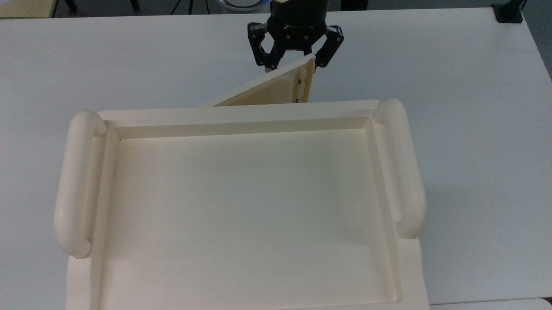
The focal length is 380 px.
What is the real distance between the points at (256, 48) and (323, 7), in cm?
11.2
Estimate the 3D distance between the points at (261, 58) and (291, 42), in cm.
5.0
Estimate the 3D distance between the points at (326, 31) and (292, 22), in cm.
7.1
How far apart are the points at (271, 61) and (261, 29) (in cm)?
5.3
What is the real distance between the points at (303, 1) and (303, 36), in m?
0.063
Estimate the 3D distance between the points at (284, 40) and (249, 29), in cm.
5.1
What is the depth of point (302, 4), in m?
0.480
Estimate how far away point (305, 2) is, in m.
0.478
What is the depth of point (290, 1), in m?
0.480
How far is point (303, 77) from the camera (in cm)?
62.0
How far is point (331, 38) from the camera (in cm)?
55.8
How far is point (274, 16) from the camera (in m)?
0.513
